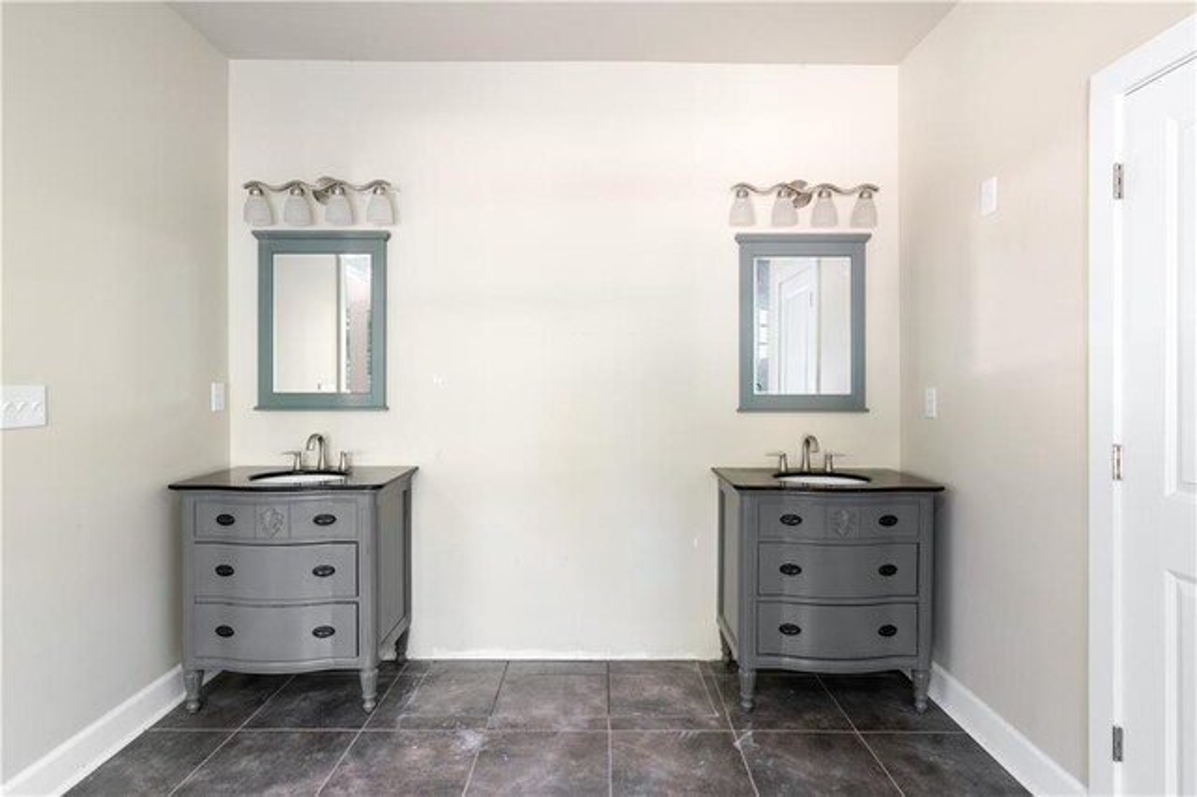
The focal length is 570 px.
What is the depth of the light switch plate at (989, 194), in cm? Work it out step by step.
Edge pixels: (990, 177), (988, 215)
Real span ≈ 13.3 cm
Span in pixels = sqrt((990 - 988)^2 + (215 - 177)^2) = 38 px
Depth = focal length * real span / span in pixels = 570 * 13.3 / 38 = 199.5 cm
